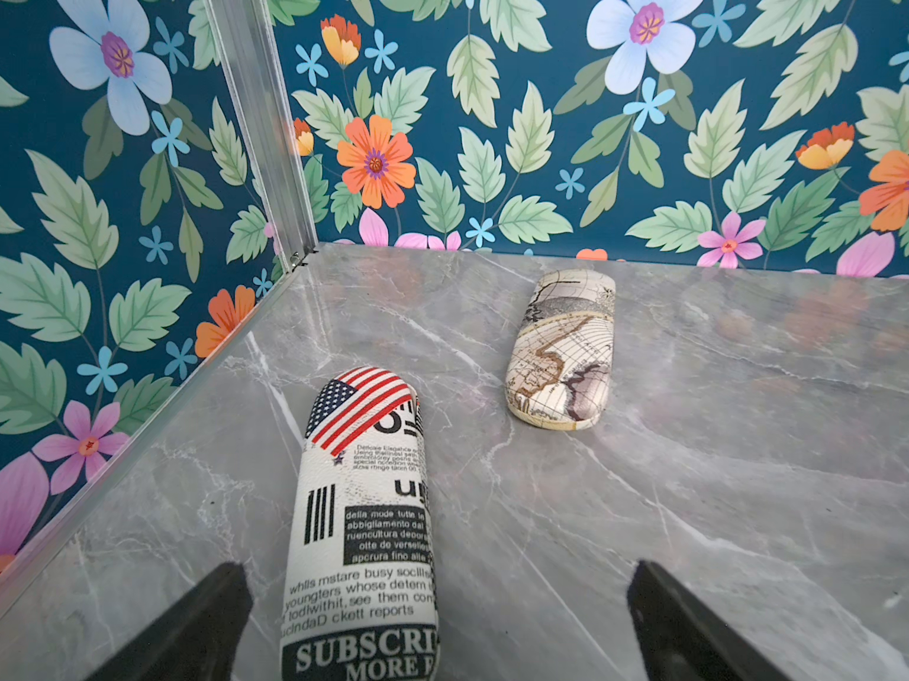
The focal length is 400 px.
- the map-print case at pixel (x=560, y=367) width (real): 5.8 cm.
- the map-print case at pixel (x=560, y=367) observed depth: 23.5 cm.
